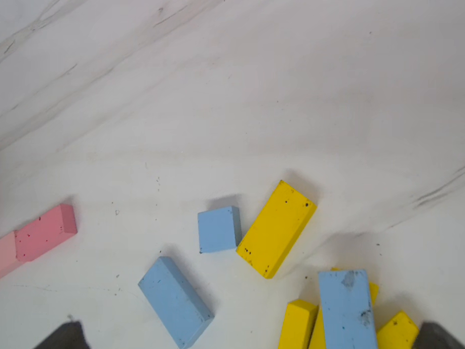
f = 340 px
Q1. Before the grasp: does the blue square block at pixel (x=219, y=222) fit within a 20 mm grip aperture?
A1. no

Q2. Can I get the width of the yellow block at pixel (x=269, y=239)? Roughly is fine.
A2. ~31 mm

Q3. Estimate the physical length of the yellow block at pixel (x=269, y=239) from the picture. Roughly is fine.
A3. ~60 mm

